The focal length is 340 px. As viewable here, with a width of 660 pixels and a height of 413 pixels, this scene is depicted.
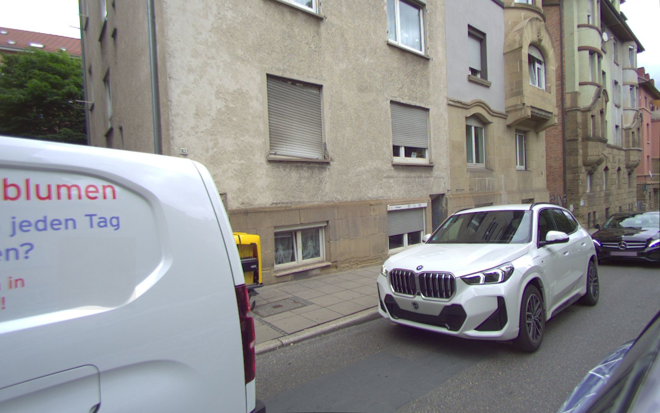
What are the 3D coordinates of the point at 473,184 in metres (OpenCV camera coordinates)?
(5.23, -0.63, 12.11)

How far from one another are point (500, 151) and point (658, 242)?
19.2 feet

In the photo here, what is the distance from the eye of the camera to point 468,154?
1203 centimetres

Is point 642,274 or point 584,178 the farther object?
point 584,178

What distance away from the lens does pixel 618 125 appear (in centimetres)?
2597

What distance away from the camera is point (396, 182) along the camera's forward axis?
30.9ft

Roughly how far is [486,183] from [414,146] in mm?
3428

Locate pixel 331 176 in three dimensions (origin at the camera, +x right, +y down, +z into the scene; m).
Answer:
(0.13, -0.59, 7.95)

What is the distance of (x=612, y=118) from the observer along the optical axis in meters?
24.7

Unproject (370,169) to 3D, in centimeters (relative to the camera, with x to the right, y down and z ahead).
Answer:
(114, -82, 877)

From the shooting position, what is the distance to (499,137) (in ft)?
44.1

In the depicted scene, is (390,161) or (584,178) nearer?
(390,161)

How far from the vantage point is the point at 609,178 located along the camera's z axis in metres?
24.7

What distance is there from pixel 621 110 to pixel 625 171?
457 cm

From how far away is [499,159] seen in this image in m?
13.4

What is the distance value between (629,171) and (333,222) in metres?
32.2

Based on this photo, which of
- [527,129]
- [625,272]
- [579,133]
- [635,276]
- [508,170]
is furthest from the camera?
[579,133]

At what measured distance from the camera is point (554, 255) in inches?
166

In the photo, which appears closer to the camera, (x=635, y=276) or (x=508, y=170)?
(x=635, y=276)

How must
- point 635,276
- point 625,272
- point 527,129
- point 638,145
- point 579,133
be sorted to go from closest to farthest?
point 635,276
point 625,272
point 527,129
point 579,133
point 638,145

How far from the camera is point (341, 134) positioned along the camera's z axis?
8.13 m

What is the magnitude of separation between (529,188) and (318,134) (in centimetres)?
1182

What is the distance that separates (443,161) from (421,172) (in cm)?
128
